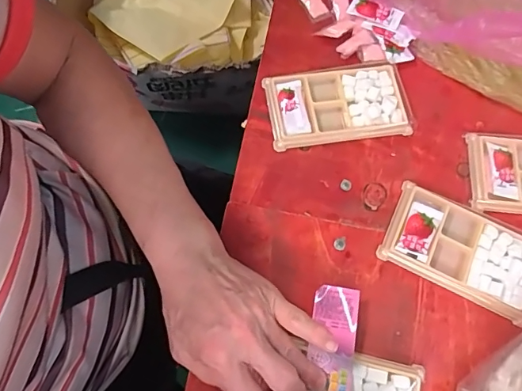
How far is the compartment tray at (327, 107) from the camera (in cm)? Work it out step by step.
Opposite edges: (268, 114), (406, 97)
True span ≈ 13.8 cm
Span in pixels = √((406 - 268)² + (114 - 97)²) = 139 px
Focal length ≈ 450 px
Depth = focal length · true span / span in pixels = 450 · 13.8 / 139 = 44.7 cm
